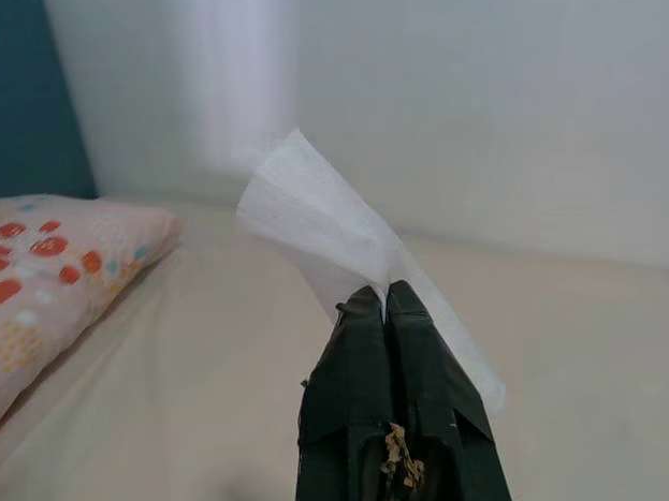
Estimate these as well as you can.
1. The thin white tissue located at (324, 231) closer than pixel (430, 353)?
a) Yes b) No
b
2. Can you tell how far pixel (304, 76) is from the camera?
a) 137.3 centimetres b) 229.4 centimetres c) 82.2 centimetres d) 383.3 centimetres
c
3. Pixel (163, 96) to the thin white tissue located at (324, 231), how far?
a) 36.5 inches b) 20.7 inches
a
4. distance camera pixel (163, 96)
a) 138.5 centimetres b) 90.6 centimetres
b
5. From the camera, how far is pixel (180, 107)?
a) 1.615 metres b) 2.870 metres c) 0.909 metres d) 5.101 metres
c
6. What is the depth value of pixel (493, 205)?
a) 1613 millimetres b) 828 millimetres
b
